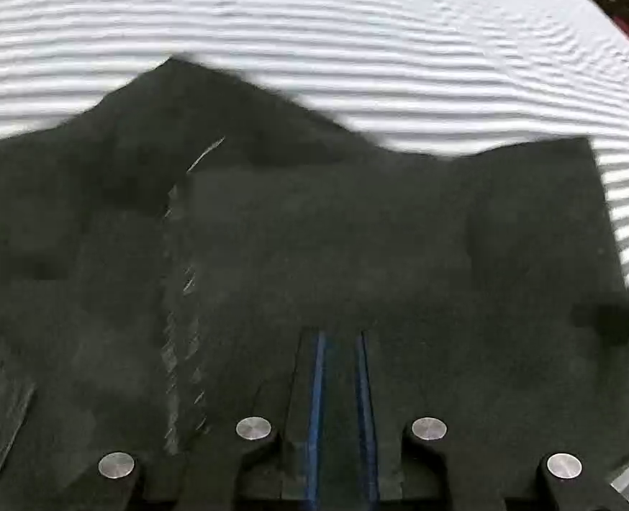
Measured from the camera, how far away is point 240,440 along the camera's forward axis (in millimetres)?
81

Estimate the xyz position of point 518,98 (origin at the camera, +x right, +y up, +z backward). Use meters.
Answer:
(0.175, 0.133, -0.335)

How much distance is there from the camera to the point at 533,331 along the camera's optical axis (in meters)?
0.210

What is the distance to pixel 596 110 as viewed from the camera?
0.388 meters

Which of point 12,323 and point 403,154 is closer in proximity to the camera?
point 12,323

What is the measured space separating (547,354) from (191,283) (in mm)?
179

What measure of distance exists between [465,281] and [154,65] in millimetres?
212

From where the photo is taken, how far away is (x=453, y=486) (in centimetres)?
6.4

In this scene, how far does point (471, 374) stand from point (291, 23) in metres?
0.265

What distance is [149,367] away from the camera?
149 mm

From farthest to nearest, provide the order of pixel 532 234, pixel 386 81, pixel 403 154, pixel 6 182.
pixel 386 81, pixel 403 154, pixel 532 234, pixel 6 182

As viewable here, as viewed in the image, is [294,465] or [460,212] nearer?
[294,465]

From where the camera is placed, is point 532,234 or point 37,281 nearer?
point 37,281

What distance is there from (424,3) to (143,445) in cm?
43.5

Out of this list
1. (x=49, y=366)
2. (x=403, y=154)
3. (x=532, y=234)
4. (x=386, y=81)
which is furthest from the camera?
(x=386, y=81)

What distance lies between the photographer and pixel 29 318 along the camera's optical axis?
0.468 feet

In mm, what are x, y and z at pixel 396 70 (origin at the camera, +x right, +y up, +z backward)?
(60, 135, -299)

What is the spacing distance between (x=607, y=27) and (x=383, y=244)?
836 mm

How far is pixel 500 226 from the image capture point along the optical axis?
215 millimetres

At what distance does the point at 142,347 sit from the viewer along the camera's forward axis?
0.152 meters

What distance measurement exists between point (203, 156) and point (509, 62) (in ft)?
1.057

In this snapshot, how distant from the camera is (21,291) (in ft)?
0.482

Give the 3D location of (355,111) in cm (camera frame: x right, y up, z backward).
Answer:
(2.5, 8.8, -26.0)
